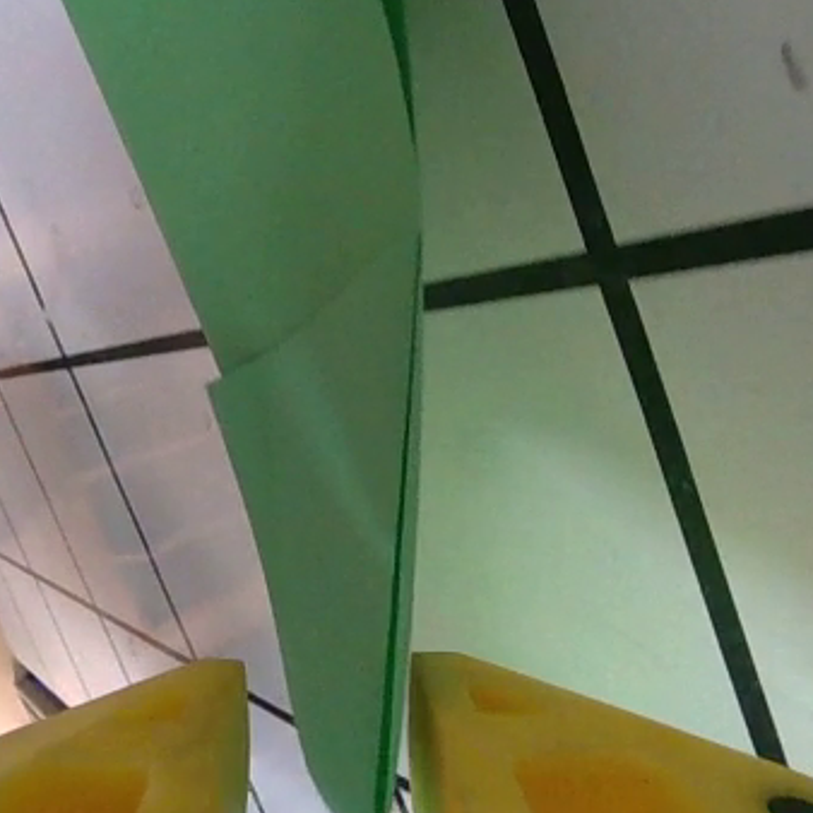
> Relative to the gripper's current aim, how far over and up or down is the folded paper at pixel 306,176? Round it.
0 cm to the left and 3 cm up
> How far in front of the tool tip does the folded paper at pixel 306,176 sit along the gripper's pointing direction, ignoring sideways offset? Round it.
6 cm
